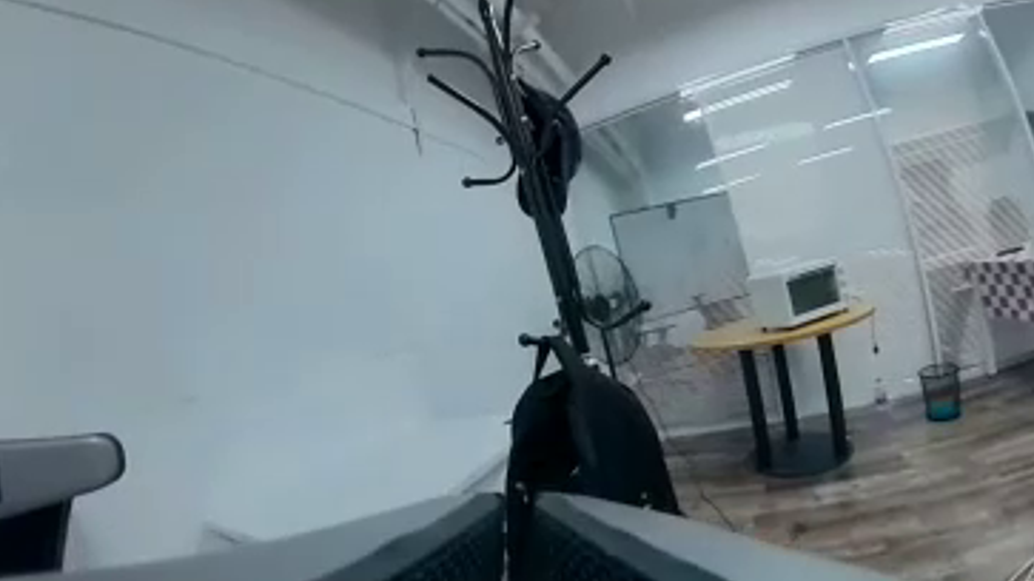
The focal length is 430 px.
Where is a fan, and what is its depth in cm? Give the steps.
Position in the image: (613, 303)
Endpoints: (585, 248), (636, 350)
Size in pixels = sqrt((636 - 585)^2 + (350 - 248)^2) = 114 px
Real size ≈ 78.6 cm
Distance = focal length * real size / size in pixels = 430 * 78.6 / 114 = 296.5 cm
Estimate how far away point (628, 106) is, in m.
2.969
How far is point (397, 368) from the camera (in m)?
1.614
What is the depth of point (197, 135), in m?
1.097
